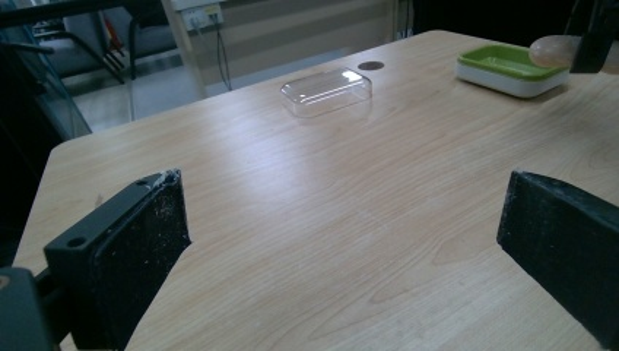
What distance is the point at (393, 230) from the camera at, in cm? 28.8 centimetres or so.
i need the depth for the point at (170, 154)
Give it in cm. About 45.6 centimetres.
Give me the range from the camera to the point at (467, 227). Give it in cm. Roughly 27.8 centimetres.
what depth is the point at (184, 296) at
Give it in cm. Around 26.4 centimetres.
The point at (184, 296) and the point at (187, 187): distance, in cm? Roughly 15.5 centimetres in a straight line.
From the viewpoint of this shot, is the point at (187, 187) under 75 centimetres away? yes
